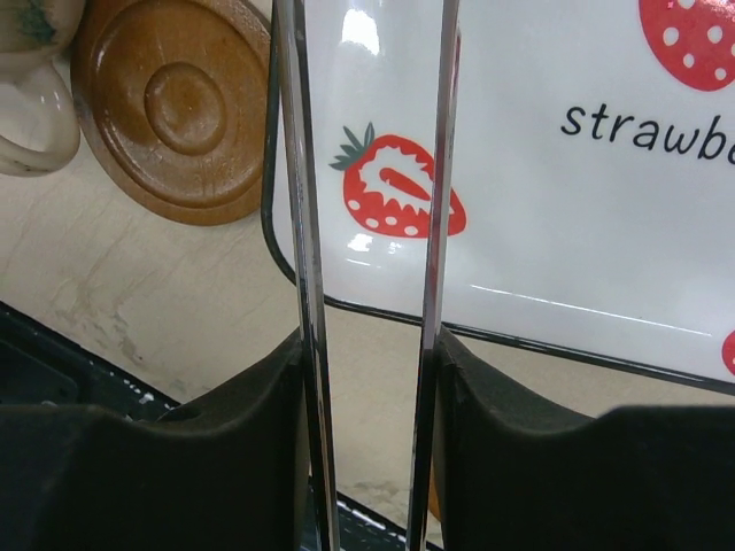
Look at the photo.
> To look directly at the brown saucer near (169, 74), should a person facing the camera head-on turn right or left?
right
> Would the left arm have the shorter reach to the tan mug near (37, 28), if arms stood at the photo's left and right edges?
yes
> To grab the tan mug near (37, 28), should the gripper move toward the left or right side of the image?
left
